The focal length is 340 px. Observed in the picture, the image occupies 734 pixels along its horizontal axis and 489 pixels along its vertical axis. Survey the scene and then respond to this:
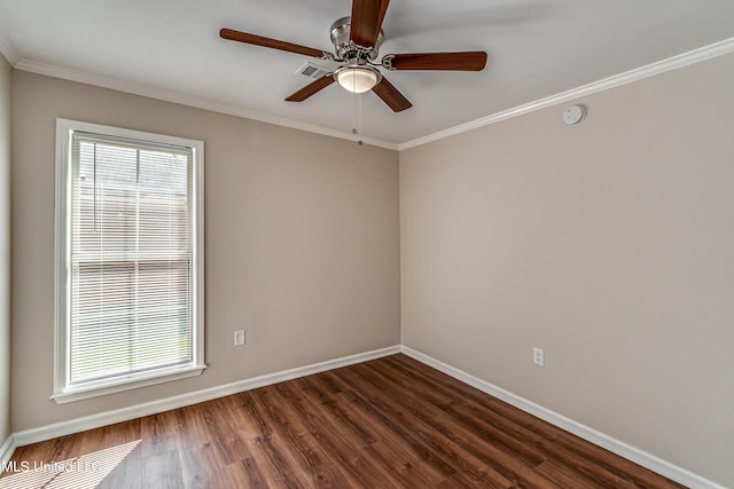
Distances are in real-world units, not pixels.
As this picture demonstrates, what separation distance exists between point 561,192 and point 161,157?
3003mm

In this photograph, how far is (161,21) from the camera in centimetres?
170

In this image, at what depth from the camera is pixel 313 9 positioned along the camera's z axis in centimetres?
160

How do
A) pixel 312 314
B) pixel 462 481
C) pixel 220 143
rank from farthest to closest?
pixel 312 314 → pixel 220 143 → pixel 462 481

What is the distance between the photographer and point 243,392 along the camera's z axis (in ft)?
9.53

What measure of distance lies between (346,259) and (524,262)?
1.68m

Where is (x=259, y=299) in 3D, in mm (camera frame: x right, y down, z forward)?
(-952, 489, 2992)

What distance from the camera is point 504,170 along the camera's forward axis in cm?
283

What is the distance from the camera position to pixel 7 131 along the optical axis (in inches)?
79.8

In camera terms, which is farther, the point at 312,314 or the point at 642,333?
the point at 312,314

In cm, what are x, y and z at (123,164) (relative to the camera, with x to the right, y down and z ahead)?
(-176, -58, 244)

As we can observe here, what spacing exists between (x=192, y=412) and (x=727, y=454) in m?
3.34

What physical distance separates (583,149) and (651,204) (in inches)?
22.0

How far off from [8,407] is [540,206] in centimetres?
379

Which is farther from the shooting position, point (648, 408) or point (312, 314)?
point (312, 314)

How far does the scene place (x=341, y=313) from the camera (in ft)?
11.4

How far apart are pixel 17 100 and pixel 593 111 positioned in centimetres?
372

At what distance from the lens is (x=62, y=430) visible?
88.1 inches

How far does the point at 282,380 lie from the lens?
10.2 ft

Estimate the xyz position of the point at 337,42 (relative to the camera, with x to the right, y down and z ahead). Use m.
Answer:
(-0.15, -1.05, 1.75)

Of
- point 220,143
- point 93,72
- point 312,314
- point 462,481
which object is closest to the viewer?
point 462,481

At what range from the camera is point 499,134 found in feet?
9.42

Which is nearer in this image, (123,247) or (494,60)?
(494,60)
